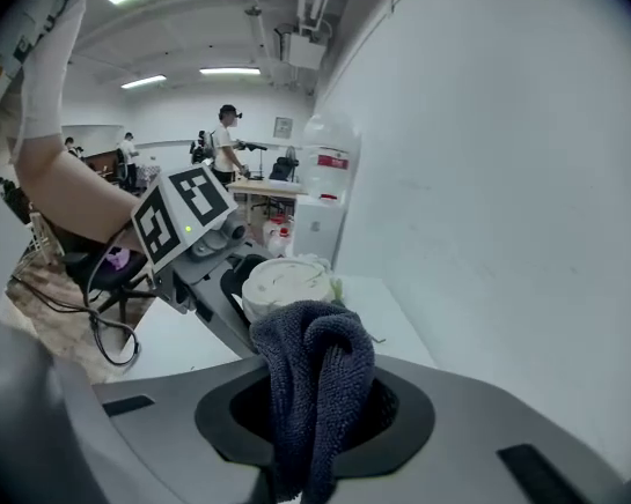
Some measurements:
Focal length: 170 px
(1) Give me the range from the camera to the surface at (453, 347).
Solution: It's roughly 27.8 cm from the lens.
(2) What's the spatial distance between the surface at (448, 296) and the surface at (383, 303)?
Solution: Roughly 19.8 cm.
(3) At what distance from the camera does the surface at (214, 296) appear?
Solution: Roughly 13.2 cm.
